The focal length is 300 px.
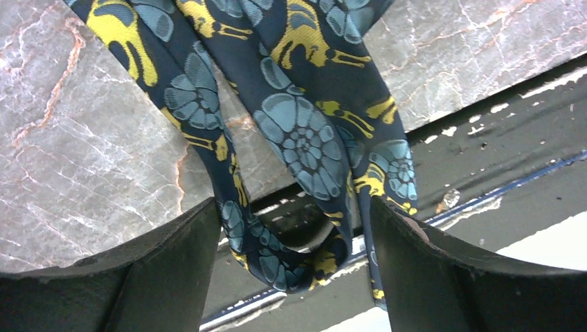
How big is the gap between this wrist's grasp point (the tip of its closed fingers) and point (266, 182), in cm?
2.7

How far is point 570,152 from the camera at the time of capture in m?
0.201

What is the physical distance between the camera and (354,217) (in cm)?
18.5

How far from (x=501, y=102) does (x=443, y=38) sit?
0.194 ft

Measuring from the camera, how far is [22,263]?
0.161m

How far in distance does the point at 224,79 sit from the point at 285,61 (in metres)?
0.034

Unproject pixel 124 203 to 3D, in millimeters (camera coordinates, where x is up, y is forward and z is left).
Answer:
(-19, 159, 93)

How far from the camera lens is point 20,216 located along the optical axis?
0.151 metres

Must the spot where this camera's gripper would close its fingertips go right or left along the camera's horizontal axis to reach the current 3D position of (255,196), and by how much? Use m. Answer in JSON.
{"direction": "left", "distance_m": 0.022}

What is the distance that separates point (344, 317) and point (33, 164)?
0.211 metres

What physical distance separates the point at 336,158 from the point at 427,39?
0.078m

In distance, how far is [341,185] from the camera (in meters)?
0.155

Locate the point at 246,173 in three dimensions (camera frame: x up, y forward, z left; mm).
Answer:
(-4, 165, 29)

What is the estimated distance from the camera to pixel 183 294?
99 millimetres

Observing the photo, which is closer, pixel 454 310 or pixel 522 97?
pixel 454 310

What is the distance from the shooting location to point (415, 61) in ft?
0.517

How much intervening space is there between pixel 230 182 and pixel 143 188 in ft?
0.169

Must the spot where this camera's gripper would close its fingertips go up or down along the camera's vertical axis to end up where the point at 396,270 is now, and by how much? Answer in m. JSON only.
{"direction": "down", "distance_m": 0.019}

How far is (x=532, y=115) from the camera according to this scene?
185mm

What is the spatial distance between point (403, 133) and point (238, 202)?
0.089 metres

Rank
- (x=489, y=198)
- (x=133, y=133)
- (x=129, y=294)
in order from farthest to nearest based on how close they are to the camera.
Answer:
(x=489, y=198) > (x=133, y=133) > (x=129, y=294)

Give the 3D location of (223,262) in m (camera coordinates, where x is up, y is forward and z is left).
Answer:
(-0.059, 0.185, 0.046)

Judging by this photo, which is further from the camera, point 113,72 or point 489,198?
point 489,198

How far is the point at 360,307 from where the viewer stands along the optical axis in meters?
0.218

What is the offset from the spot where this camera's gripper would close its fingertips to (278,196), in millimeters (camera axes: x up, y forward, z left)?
(1, 26, 9)

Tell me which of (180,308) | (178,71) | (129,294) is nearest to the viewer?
(129,294)

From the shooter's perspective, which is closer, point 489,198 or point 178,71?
point 178,71
